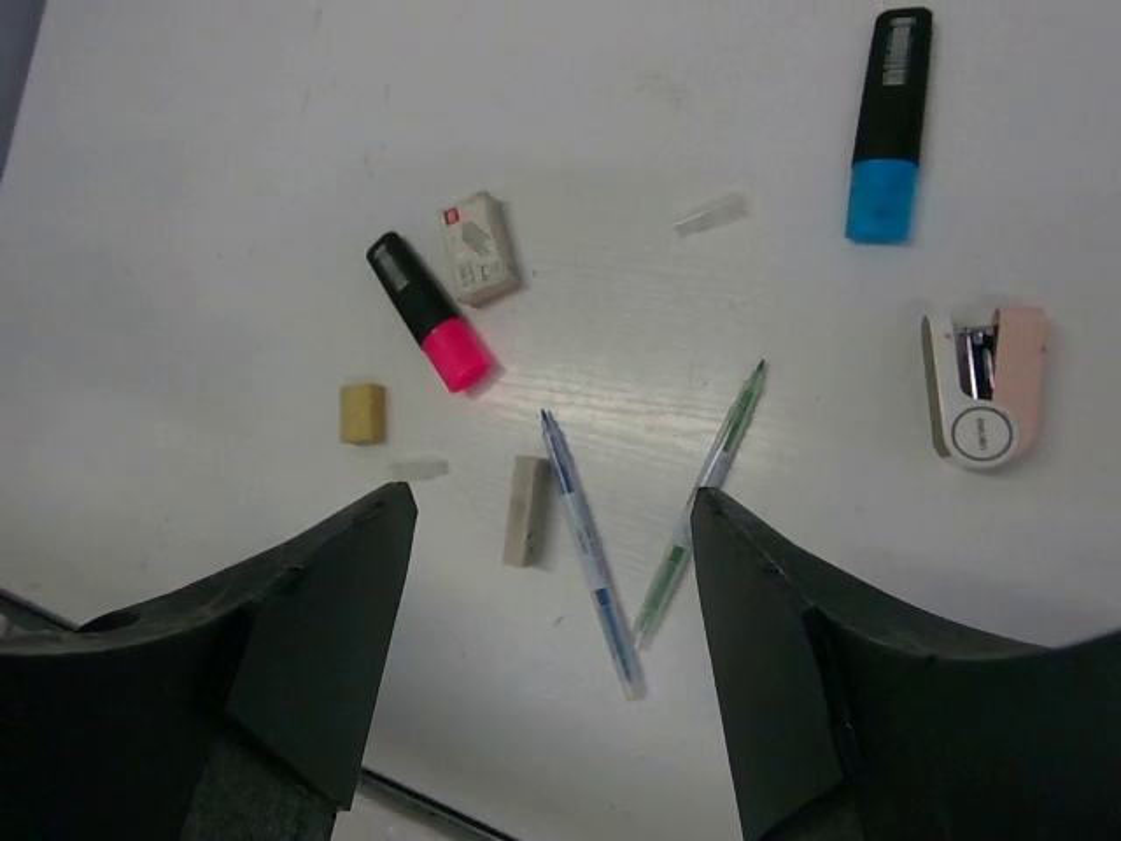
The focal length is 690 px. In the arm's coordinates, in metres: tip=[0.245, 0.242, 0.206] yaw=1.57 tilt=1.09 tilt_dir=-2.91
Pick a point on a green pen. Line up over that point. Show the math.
Green pen: pixel (719, 463)
Going straight down, the gripper lands at: (728, 518)
Gap right in the picture ≈ -0.003 m
Gap up in the picture ≈ 0.025 m
Picture right, in the arm's axes = (cos(yaw), sin(yaw)) = (cos(1.57), sin(1.57)) = (0.001, 1.000)
Picture up, in the arm's axes = (-sin(yaw), cos(yaw)) = (-1.000, 0.001)
Move = gap right · picture right + gap up · picture up = -0.003 · (0.001, 1.000) + 0.025 · (-1.000, 0.001) = (-0.025, -0.003) m
Goal = tip + move = (0.245, 0.242) + (-0.025, -0.003) = (0.220, 0.239) m
Length of the move = √((-0.025)² + (-0.003)²) = 0.025 m
Lined up before moving (within 0.02 m)? 0.025 ≥ 0.02, so no
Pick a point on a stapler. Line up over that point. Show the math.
Stapler: pixel (983, 368)
Going straight down, the gripper lands at: (728, 518)
Gap right in the picture ≈ 0.105 m
Gap up in the picture ≈ 0.056 m
Picture right, in the arm's axes = (cos(yaw), sin(yaw)) = (cos(1.57), sin(1.57)) = (0.001, 1.000)
Picture up, in the arm's axes = (-sin(yaw), cos(yaw)) = (-1.000, 0.001)
Move = gap right · picture right + gap up · picture up = 0.105 · (0.001, 1.000) + 0.056 · (-1.000, 0.001) = (-0.056, 0.105) m
Goal = tip + move = (0.245, 0.242) + (-0.056, 0.105) = (0.189, 0.347) m
Length of the move = √((-0.056)² + 0.105²) = 0.119 m
Lined up before moving (within 0.02 m)? 0.119 ≥ 0.02, so no
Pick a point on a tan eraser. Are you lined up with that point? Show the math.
Tan eraser: pixel (363, 398)
Going straight down, the gripper lands at: (728, 518)
Gap right in the picture ≈ -0.196 m
Gap up in the picture ≈ 0.067 m
Picture right, in the arm's axes = (cos(yaw), sin(yaw)) = (cos(1.57), sin(1.57)) = (0.001, 1.000)
Picture up, in the arm's axes = (-sin(yaw), cos(yaw)) = (-1.000, 0.001)
Move = gap right · picture right + gap up · picture up = -0.196 · (0.001, 1.000) + 0.067 · (-1.000, 0.001) = (-0.067, -0.196) m
Goal = tip + move = (0.245, 0.242) + (-0.067, -0.196) = (0.178, 0.046) m
Length of the move = √((-0.067)² + (-0.196)²) = 0.207 m
Lined up (within 0.02 m)? 0.207 ≥ 0.02, so no
